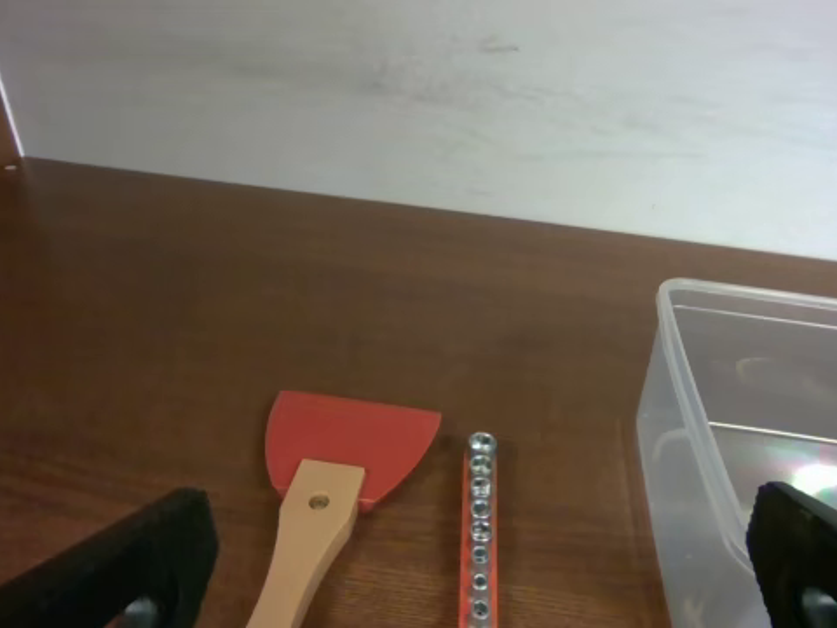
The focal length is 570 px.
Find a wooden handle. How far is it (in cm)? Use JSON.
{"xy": [319, 503], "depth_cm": 27.7}
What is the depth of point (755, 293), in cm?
32.4
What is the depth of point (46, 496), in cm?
27.5
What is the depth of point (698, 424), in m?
0.223
